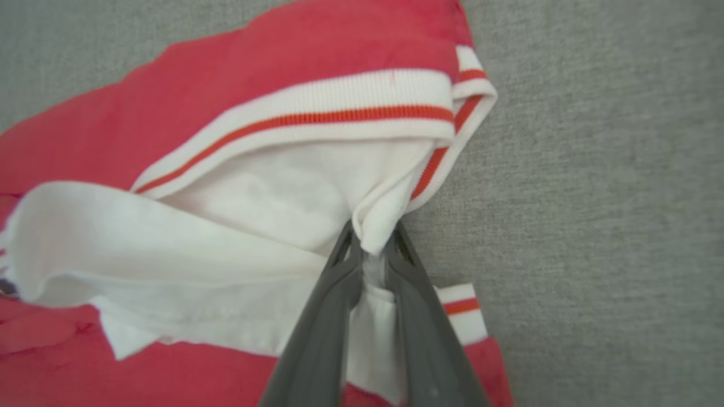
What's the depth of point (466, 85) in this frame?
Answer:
79mm
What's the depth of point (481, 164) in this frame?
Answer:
86mm
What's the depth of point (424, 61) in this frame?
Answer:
72mm
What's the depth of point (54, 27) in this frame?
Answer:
131mm
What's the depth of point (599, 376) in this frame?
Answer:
81mm
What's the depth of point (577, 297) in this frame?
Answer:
82mm
